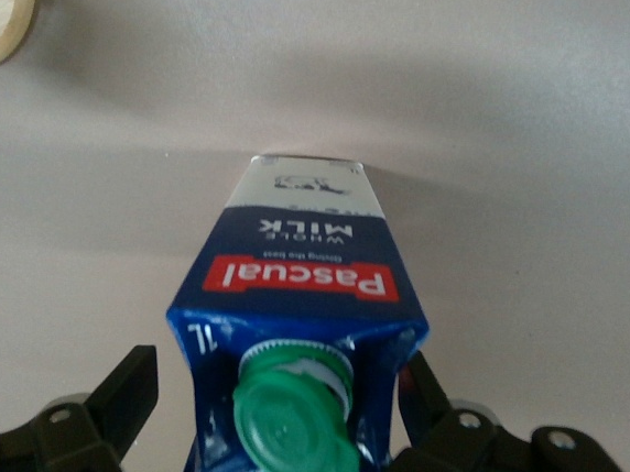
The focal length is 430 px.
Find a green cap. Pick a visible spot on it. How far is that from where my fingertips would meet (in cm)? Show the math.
Where the fingertips would meet: at (278, 373), depth ≈ 16.4 cm
Green cap: at (293, 397), depth ≈ 9.9 cm
Ahead = object depth − fingertip depth = 9.9 − 16.4 = -6.5 cm
Right of the fingertips ≈ 0.8 cm
Down from the fingertips ≈ -1.9 cm
Distance = √(ahead² + right² + down²) = √((-6.5)² + 0.8² + (-1.9)²) = 6.8 cm
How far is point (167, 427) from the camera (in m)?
0.372
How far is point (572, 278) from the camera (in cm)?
31.6
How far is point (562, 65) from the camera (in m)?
0.266
